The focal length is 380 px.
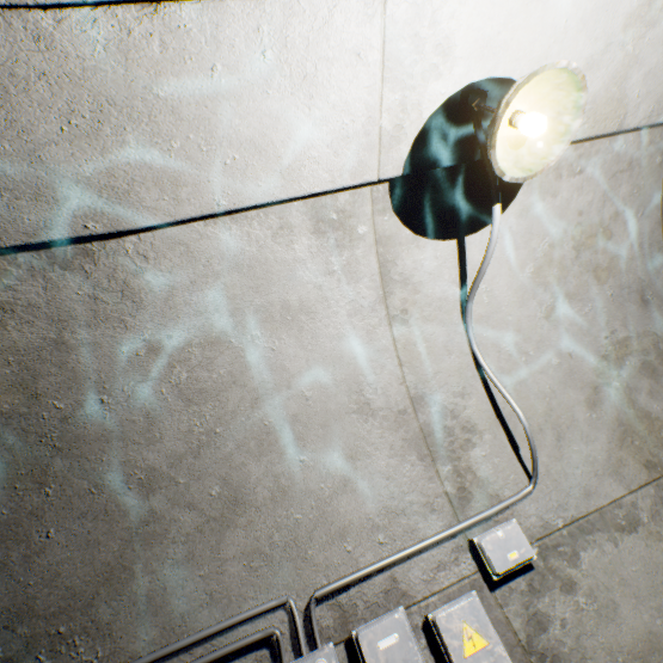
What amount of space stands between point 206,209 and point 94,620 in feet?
7.01

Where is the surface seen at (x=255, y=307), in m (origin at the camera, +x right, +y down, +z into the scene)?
(-0.45, -0.15, 2.25)

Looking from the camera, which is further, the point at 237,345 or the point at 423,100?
the point at 237,345

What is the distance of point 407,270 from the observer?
2493 millimetres

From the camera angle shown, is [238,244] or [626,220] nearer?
[238,244]

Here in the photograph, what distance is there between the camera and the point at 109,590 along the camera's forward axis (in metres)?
2.04

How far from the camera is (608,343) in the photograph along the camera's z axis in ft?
9.64

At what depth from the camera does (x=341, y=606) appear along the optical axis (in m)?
2.16

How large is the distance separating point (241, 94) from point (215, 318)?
3.77 feet

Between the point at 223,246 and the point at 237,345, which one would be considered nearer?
the point at 223,246

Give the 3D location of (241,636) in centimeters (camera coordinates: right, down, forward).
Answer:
(-47, 158, 207)

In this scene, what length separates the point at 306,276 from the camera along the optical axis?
2.30m

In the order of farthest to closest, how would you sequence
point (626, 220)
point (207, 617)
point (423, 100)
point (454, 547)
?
1. point (626, 220)
2. point (454, 547)
3. point (207, 617)
4. point (423, 100)

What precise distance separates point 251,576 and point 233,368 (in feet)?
3.77

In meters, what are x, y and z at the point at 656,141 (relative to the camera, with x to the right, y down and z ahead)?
(2.43, -1.43, 2.79)

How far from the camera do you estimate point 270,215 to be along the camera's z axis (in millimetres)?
2087

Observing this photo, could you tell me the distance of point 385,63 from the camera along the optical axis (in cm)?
171

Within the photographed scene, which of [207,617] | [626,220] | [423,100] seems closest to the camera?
[423,100]

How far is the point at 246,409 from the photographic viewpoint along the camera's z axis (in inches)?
91.6

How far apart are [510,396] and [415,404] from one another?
23.9 inches

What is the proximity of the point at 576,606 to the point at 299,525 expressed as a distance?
1.61 metres

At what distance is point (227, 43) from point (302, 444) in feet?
6.77

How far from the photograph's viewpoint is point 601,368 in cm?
288
